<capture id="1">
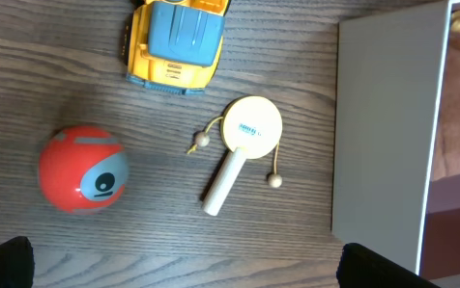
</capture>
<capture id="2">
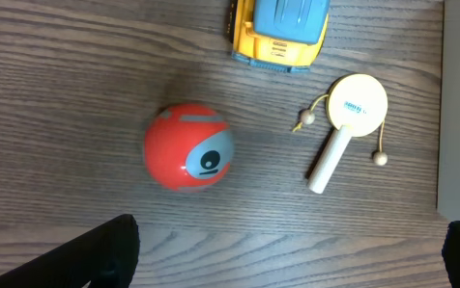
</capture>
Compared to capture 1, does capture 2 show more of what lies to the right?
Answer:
no
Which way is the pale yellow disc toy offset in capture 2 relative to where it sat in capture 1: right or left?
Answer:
right
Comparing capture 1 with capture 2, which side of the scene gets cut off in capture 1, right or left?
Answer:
left
